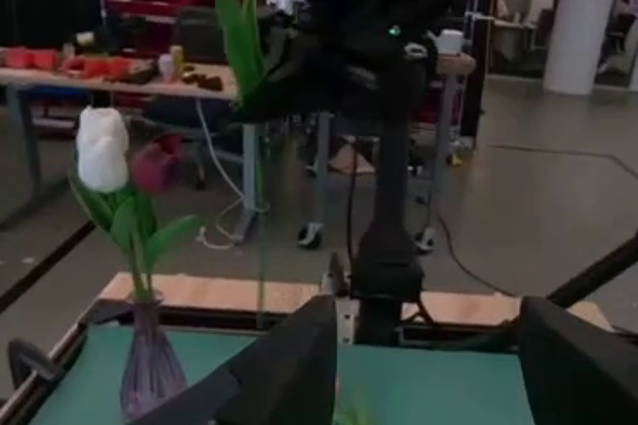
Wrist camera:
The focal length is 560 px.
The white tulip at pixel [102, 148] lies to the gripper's left.
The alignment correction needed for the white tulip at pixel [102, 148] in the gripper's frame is 0.224 metres left and 0.029 metres down.
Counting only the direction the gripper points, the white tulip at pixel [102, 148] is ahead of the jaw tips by 0.317 metres.
